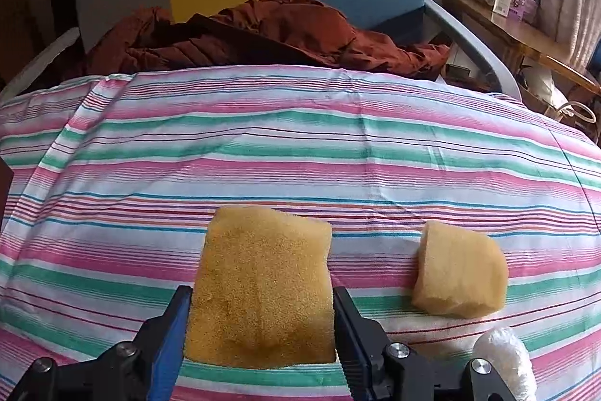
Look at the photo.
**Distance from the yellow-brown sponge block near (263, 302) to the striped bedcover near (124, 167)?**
about 0.216 metres

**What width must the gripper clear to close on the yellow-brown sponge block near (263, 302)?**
about 0.053 metres

